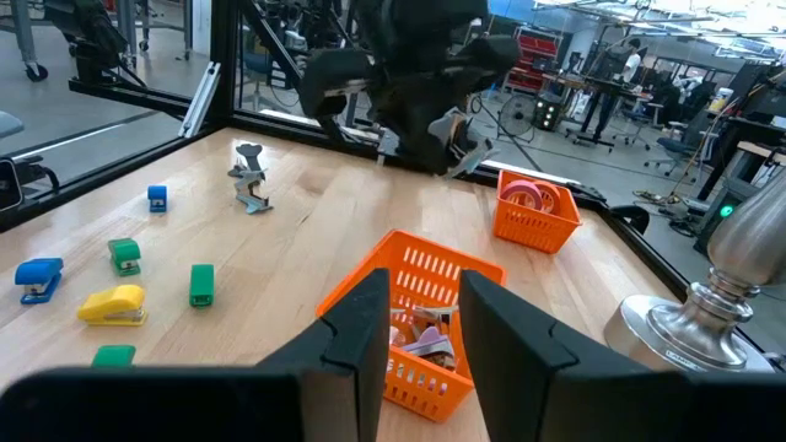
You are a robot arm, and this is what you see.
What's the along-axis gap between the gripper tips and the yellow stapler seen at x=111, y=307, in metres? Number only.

0.136

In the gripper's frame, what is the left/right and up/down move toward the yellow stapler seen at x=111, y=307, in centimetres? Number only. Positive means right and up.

-20.3, -9.5

